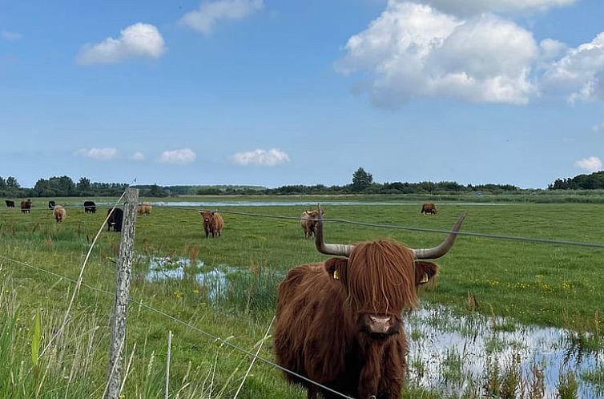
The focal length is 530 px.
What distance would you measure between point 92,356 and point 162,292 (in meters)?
6.66

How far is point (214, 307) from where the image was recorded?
32.6 feet

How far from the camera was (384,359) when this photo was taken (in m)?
4.14

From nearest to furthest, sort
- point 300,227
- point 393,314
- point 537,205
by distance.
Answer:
point 393,314 < point 300,227 < point 537,205

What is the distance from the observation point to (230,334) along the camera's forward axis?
7648mm

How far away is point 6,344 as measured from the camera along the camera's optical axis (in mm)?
2703

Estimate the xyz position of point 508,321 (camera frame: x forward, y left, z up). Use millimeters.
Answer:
(10406, -4016, -2378)

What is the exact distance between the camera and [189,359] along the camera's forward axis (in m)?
5.72

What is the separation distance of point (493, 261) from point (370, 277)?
15.3m

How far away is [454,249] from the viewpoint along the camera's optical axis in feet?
68.7

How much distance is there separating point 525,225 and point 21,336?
30.2 metres

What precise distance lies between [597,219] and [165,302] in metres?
32.0

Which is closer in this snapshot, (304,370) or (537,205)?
(304,370)

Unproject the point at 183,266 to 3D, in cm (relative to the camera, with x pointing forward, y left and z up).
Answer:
(1346, 300, -168)

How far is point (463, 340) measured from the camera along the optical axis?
9.36 meters

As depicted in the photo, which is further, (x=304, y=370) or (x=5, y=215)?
(x=5, y=215)

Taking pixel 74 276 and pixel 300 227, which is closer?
pixel 74 276

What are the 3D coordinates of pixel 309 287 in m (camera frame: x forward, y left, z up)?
(5.18, -0.07, -0.85)

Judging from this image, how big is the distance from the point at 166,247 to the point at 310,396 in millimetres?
15892

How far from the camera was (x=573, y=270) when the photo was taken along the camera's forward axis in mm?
15953

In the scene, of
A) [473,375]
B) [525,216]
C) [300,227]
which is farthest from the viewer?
[525,216]

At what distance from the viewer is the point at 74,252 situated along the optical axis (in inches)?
619

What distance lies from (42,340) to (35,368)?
1.47 metres
